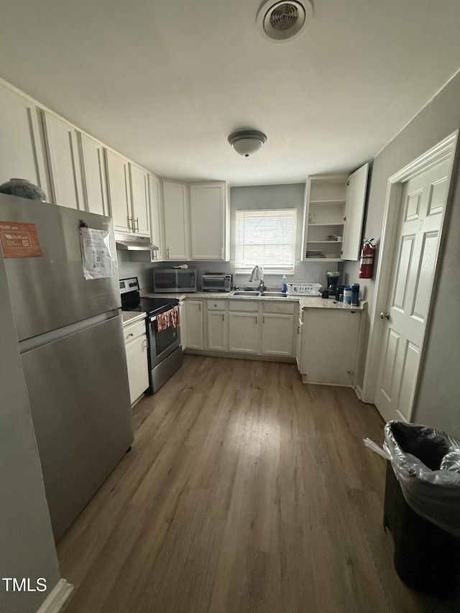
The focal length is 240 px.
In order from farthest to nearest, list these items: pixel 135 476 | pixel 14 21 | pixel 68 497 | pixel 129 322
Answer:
pixel 129 322
pixel 135 476
pixel 68 497
pixel 14 21

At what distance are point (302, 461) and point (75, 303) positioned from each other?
6.03 feet

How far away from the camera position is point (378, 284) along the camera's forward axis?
7.11ft

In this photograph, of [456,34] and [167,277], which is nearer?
[456,34]

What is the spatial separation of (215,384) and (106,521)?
5.06 feet

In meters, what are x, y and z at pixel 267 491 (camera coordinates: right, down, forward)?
(0.24, 1.18, 1.50)

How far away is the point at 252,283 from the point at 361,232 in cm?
166

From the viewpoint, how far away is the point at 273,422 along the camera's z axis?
83.8 inches

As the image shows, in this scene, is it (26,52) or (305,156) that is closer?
(26,52)

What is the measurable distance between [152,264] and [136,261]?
1.68 ft

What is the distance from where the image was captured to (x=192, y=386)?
2701 millimetres

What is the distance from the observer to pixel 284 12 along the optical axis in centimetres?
98

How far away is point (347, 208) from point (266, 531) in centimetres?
316

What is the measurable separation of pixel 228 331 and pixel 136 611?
255cm

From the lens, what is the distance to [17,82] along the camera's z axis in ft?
4.43

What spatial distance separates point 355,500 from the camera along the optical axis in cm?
144

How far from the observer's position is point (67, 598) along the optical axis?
1.02m

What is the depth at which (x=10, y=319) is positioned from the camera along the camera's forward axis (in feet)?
2.68

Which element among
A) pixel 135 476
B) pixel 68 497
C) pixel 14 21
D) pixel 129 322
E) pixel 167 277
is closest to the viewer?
pixel 14 21

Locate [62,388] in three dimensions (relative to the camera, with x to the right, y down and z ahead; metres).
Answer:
(-0.85, 0.42, 1.21)

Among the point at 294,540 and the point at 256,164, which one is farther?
the point at 256,164

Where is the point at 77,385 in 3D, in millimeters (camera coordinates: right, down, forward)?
(-834, 434, 1298)

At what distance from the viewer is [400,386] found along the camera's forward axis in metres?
1.90
